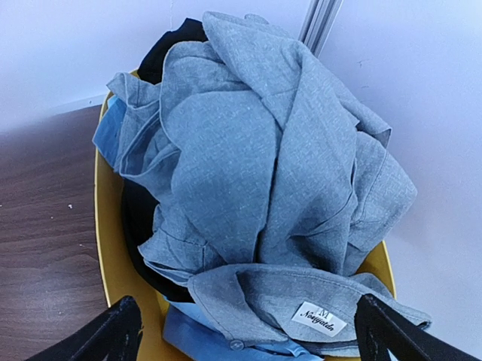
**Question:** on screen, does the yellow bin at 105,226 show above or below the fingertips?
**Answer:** Above

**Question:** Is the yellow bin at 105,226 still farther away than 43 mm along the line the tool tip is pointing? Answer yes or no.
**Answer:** Yes

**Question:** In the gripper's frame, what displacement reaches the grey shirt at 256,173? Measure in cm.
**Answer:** right by 0.3, up by 4.3, forward by 4.4

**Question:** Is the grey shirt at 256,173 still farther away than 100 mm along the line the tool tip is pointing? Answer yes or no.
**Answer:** No

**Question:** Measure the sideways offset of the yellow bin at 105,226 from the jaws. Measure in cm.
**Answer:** left by 10.6

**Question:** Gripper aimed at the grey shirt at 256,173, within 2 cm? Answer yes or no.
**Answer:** No

